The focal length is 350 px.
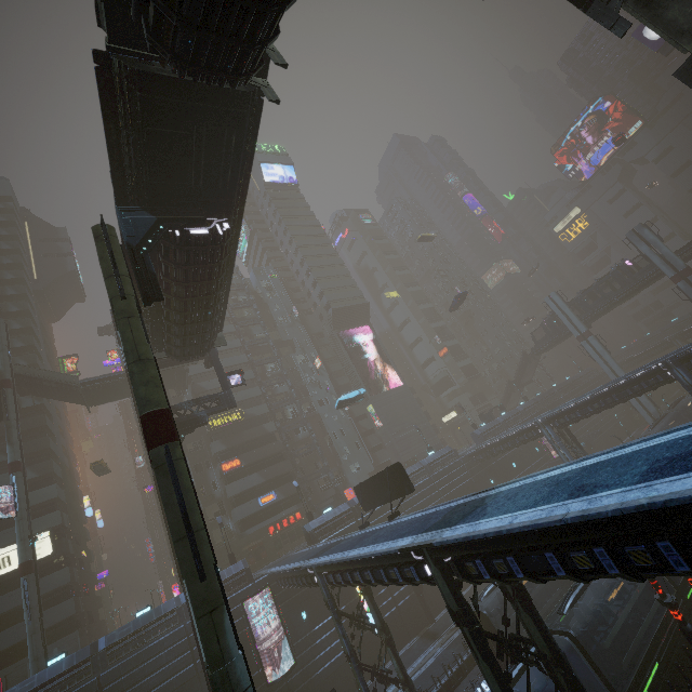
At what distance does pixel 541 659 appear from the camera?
39.0 feet

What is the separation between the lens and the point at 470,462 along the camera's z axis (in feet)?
160

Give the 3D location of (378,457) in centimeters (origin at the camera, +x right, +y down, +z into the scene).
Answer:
(567, 1925, 5953)

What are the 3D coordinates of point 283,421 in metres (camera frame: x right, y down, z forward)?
(-9.92, 11.99, 55.19)

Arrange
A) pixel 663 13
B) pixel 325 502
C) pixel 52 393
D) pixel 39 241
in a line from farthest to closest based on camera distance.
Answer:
pixel 39 241
pixel 325 502
pixel 52 393
pixel 663 13

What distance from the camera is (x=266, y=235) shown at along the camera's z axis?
79188mm

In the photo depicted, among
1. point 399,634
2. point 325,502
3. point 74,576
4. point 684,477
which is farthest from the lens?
point 325,502

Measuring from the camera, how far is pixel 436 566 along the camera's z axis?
12500mm

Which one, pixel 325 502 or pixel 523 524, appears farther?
pixel 325 502

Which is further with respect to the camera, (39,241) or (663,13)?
(39,241)

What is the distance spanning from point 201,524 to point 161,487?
1.50m

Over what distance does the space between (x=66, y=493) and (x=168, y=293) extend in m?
40.7

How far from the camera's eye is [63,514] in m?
39.4

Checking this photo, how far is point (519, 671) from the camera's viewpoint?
49.2ft

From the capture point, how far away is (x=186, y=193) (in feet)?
51.7

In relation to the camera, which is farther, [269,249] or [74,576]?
[269,249]

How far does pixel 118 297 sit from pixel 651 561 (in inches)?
626

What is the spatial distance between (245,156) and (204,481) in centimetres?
4315

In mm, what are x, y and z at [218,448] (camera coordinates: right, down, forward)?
(-17028, 13695, 46375)

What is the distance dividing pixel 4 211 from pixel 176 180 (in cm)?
6472

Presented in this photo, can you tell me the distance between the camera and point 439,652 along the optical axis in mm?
29844

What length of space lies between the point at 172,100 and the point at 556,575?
1930 centimetres

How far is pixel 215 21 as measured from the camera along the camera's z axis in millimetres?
9125
